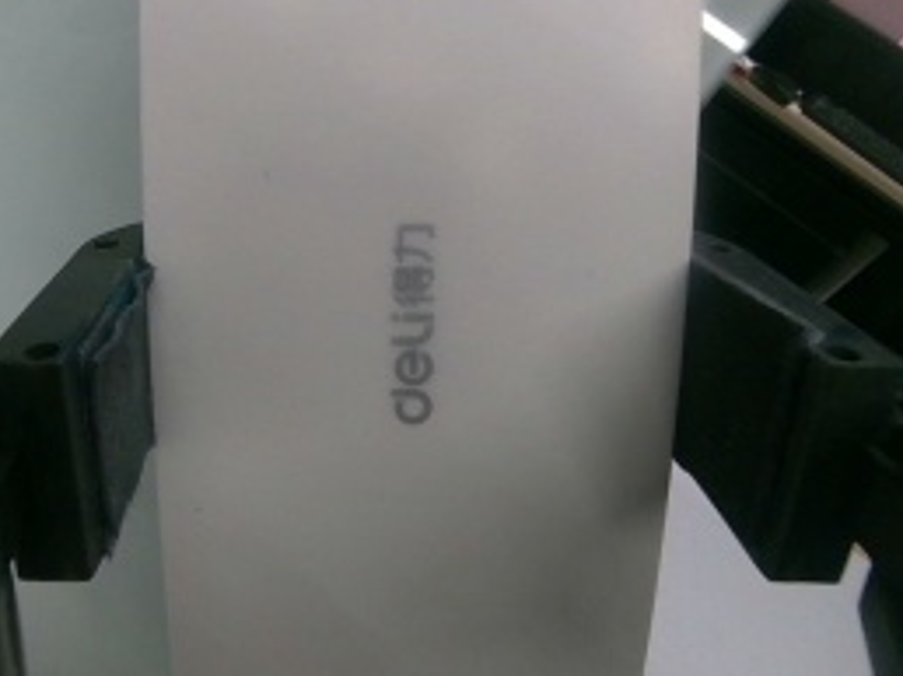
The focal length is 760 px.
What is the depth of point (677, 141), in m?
0.09
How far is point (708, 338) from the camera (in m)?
0.08
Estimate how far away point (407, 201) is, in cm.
8.6
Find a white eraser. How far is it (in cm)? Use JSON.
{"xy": [414, 187], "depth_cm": 8.6}
